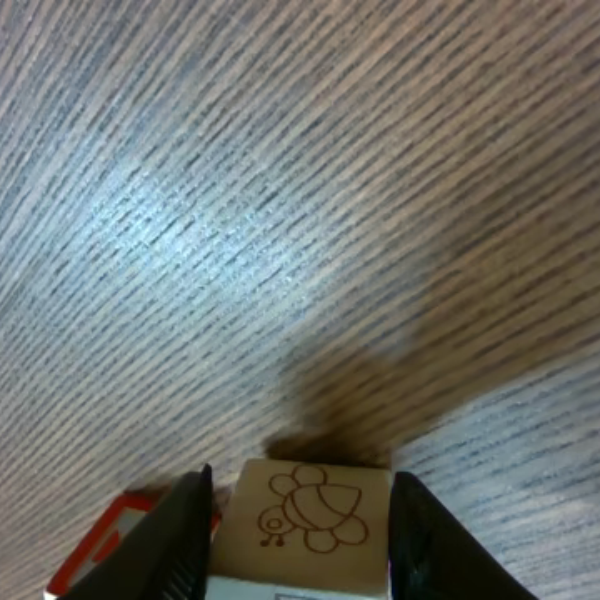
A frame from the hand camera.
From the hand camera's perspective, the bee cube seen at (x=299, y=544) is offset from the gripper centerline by 6 millimeters down.
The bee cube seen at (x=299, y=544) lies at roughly 93 millimeters from the camera.
